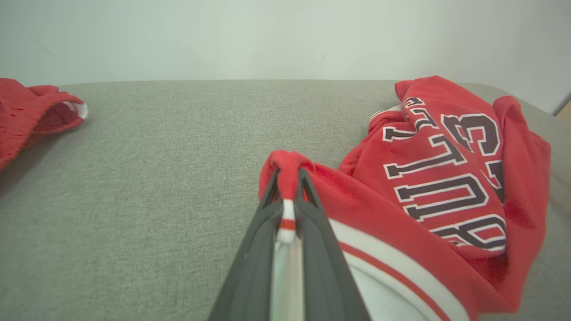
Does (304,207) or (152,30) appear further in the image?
(152,30)

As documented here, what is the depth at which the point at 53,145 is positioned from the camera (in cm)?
20.2

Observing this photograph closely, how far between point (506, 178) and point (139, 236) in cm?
31.3

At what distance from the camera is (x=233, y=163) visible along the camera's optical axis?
0.202 metres

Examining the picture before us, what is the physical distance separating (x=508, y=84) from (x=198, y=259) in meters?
1.125

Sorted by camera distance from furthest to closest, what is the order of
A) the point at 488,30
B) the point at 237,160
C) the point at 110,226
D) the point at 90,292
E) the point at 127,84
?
the point at 488,30
the point at 127,84
the point at 237,160
the point at 110,226
the point at 90,292

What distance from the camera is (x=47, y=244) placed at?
0.137 metres

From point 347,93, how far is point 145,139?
0.296m

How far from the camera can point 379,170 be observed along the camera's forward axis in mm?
170

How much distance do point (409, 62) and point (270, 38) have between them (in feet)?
1.334

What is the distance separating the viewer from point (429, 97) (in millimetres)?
214

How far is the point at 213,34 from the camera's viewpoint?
456mm

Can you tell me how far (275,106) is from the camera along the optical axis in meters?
0.290

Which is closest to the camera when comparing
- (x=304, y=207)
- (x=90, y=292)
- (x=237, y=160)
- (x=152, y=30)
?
(x=304, y=207)

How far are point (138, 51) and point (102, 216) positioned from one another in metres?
0.444

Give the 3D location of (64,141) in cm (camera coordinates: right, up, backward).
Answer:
(-22.4, 2.9, -20.7)

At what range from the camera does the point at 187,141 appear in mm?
219

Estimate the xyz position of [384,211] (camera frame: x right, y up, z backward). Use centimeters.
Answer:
(5.9, -2.4, -12.6)

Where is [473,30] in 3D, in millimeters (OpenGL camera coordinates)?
(540, 402, -577)

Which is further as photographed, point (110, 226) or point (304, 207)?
point (110, 226)

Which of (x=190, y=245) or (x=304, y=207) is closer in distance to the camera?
(x=304, y=207)

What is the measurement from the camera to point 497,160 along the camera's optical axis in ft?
0.662

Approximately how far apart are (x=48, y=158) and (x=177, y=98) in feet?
0.500
